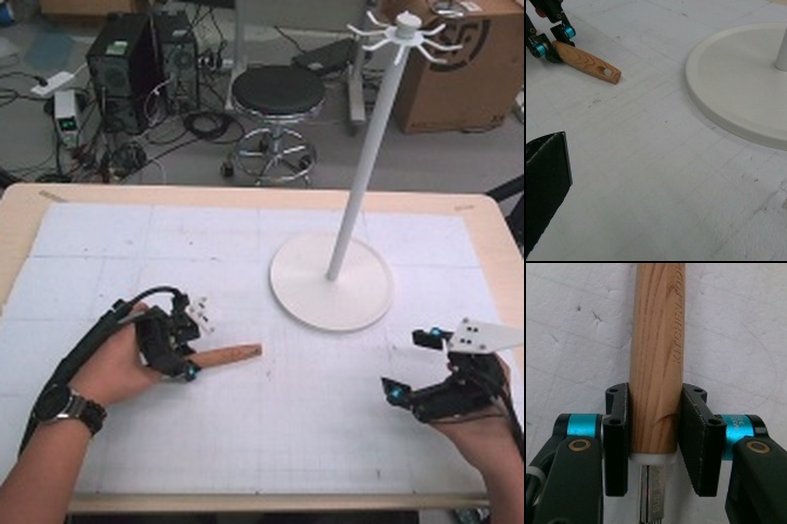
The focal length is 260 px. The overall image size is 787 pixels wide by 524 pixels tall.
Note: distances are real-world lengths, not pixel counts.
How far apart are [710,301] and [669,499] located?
8.7cm

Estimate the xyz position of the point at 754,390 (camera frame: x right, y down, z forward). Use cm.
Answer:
(4.2, -0.1, 11.4)

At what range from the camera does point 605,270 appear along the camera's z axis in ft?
0.36

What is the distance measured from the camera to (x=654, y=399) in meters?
0.08

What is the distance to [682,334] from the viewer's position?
85 mm

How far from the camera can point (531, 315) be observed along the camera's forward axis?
0.11 metres

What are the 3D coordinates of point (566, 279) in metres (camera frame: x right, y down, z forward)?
(-0.040, -0.050, 0.108)

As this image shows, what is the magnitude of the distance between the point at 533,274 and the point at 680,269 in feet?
0.22

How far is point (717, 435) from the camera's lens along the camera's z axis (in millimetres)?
67

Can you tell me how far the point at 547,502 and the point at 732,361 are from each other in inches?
3.64

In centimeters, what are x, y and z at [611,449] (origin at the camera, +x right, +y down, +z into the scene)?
(-1.2, 1.5, 6.8)

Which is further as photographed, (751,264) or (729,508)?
(751,264)

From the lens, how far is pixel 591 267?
0.361 feet

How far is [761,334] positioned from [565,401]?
0.09 metres

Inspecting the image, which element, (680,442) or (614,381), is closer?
(680,442)

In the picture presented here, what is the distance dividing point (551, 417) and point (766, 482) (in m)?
0.08

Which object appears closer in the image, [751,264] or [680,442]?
[680,442]

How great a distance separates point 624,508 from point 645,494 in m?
0.03

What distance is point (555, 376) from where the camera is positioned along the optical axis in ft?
0.35

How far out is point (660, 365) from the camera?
0.258ft

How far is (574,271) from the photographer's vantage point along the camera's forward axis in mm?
109
